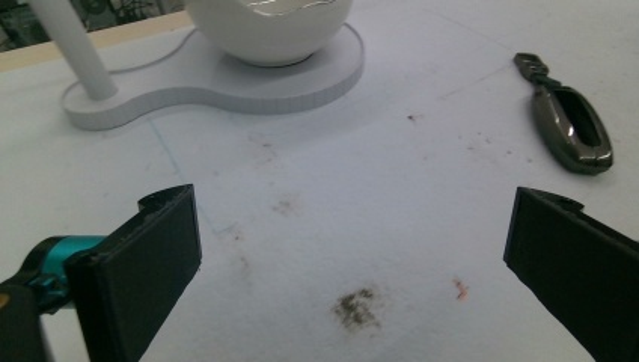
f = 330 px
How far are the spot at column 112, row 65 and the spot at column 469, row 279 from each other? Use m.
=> The distance is about 0.320 meters.
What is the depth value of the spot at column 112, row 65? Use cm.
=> Around 28.2 centimeters.
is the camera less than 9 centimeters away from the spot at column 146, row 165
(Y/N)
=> N.
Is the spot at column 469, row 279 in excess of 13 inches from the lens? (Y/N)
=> N.
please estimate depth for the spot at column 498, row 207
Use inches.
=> About 8.0 inches from the camera.
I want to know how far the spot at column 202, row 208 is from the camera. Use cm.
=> The depth is 19.7 centimeters.
